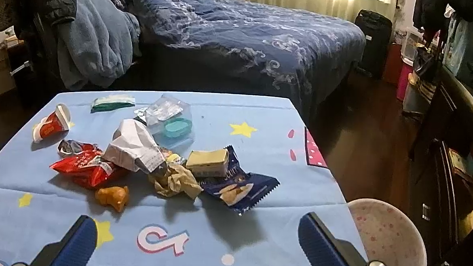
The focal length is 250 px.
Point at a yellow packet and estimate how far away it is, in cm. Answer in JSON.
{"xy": [207, 161], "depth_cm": 31.3}
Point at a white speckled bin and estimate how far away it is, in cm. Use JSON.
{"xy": [389, 242], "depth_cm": 37.7}
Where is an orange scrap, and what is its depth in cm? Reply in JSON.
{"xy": [114, 197], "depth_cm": 26.9}
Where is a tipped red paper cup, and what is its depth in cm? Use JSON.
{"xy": [51, 127], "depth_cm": 37.5}
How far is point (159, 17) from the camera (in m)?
0.856
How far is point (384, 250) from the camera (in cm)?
38.8
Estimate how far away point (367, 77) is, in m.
2.270
